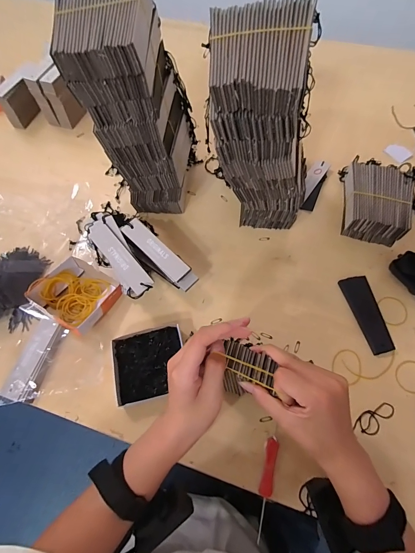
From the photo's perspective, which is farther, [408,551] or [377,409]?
[377,409]

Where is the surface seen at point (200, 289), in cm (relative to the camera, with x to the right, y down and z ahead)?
(-1.2, 2.2, 50.1)

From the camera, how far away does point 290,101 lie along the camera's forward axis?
0.970 feet

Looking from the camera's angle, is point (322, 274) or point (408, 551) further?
point (322, 274)

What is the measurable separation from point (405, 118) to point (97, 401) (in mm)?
851

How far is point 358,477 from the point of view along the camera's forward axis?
282 millimetres

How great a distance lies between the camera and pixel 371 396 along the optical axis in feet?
1.356

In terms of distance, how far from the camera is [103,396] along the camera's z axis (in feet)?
1.381

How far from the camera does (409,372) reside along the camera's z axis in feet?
1.399

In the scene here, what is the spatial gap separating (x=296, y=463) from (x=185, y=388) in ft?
0.732

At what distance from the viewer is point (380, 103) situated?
70.7cm

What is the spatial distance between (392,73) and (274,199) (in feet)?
2.056

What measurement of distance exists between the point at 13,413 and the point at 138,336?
3.120ft

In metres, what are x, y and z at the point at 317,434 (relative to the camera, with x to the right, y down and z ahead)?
(0.104, 0.150, 0.277)

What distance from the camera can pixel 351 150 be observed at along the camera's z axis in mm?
634

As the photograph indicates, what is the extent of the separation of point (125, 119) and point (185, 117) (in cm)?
15.6

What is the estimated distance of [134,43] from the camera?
0.316m

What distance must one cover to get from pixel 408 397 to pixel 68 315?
518mm

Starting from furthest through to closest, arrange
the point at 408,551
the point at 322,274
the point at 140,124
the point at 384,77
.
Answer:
the point at 384,77 > the point at 322,274 > the point at 140,124 > the point at 408,551

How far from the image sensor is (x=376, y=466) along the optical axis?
38.1 centimetres

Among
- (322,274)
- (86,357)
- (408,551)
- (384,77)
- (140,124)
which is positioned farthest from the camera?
(384,77)

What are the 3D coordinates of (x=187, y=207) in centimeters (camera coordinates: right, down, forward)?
(-4.0, -13.6, 58.0)

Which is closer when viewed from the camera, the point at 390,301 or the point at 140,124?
the point at 140,124
